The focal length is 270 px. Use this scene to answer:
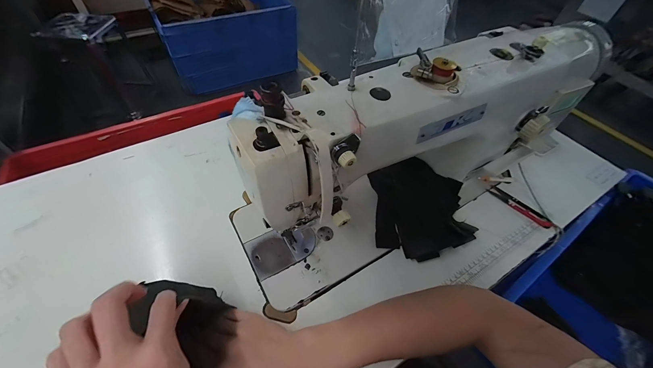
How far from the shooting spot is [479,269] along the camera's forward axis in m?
0.40

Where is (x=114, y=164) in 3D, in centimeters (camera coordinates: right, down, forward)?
(-38.1, -3.6, 49.3)

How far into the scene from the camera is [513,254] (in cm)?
42.0

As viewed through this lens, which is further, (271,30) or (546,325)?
(271,30)

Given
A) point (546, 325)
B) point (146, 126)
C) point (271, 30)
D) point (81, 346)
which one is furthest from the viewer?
point (271, 30)

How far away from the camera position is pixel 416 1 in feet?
2.08

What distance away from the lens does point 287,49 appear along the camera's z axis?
2203 millimetres

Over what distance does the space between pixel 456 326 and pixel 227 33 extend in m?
2.19

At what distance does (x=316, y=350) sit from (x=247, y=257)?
0.539ft

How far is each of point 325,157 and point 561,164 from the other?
1.978 feet

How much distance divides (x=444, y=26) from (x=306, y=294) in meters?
0.68

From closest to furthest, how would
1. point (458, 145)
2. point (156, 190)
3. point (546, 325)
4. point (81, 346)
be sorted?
point (81, 346)
point (546, 325)
point (458, 145)
point (156, 190)

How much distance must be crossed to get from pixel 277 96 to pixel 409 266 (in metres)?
0.30

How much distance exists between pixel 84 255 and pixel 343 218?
399 mm

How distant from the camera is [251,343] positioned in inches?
11.11

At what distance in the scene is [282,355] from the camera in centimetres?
27.7

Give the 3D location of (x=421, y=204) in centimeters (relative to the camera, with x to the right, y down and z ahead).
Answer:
(15.5, 3.4, 45.0)

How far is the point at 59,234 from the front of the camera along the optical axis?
414mm

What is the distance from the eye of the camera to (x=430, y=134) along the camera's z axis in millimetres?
300

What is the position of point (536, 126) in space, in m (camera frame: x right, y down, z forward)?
(0.303, -0.083, 0.395)

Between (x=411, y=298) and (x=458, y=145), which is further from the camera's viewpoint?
(x=458, y=145)

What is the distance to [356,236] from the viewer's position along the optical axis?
0.42 metres

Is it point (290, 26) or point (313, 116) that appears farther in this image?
point (290, 26)
